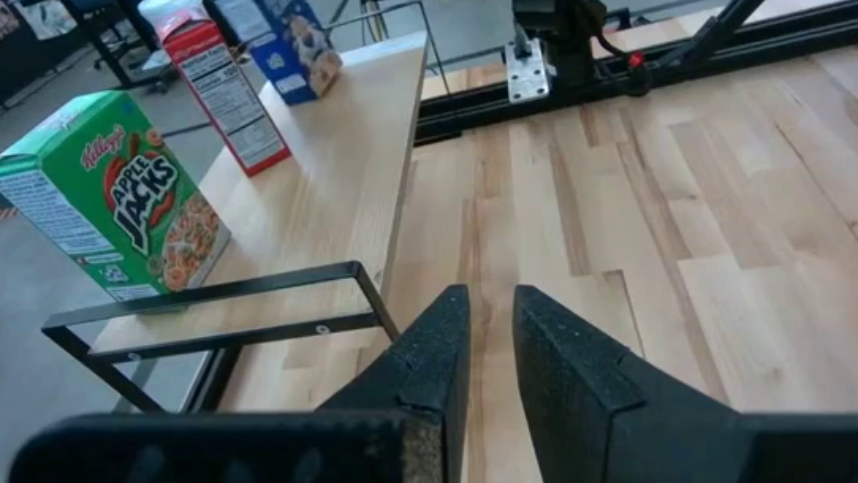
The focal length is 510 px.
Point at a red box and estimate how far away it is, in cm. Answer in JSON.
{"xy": [192, 38], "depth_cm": 36.3}
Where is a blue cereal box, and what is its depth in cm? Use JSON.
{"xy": [261, 5], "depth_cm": 44.7}
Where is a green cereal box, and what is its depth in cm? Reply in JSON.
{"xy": [89, 174], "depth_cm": 27.2}
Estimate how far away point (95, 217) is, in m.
0.272
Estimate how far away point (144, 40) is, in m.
3.774
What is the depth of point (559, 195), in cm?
52.6
